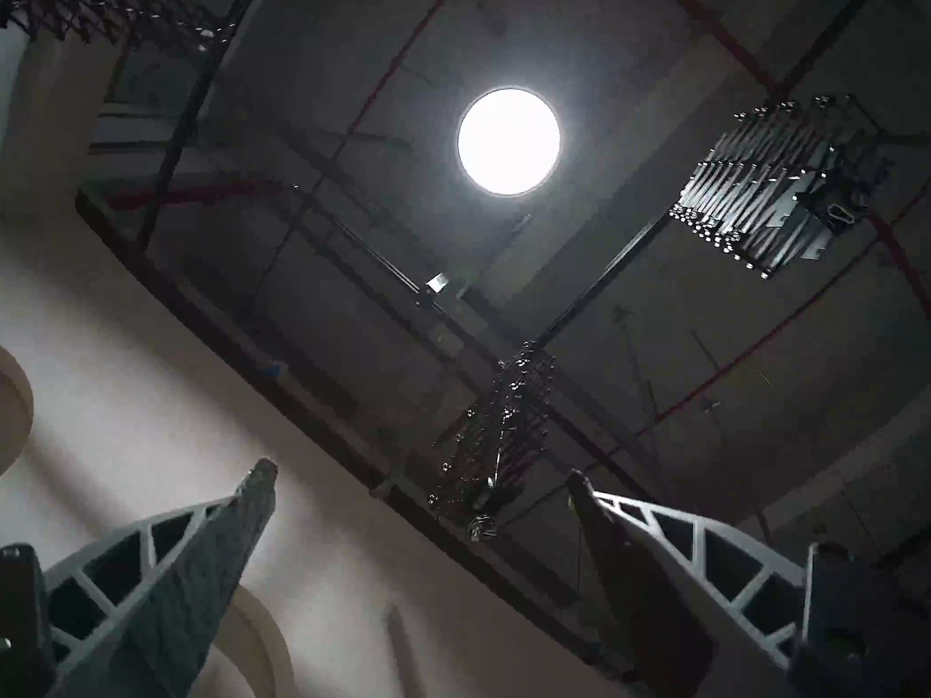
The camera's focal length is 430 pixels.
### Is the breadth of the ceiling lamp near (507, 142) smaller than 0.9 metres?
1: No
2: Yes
2: Yes

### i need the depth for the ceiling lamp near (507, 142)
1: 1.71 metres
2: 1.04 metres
1: 1.71 metres

